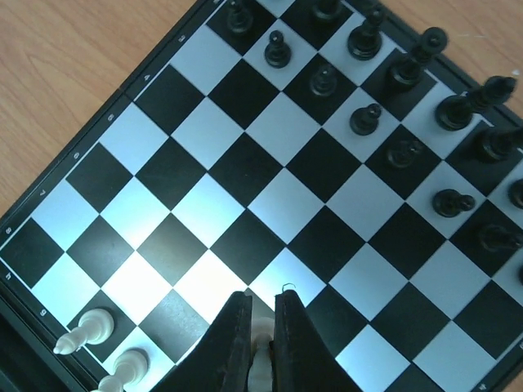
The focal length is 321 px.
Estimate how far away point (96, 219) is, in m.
0.192
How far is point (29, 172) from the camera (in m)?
0.214
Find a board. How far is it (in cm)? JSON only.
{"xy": [270, 122], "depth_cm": 18.7}
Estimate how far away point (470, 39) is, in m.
0.195
